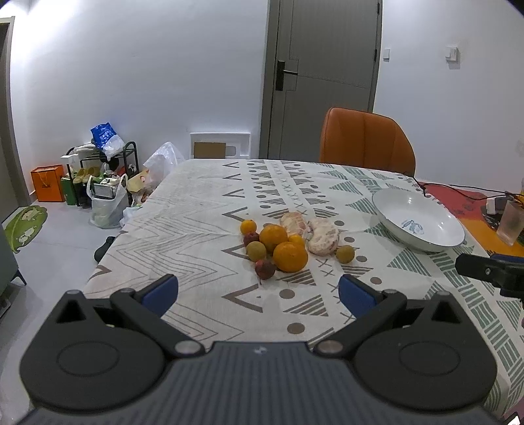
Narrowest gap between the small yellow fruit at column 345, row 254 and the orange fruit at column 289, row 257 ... 51 millimeters
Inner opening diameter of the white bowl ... 192 millimeters
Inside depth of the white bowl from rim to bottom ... 33 millimeters
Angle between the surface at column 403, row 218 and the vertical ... 86 deg
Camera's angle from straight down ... 59 deg
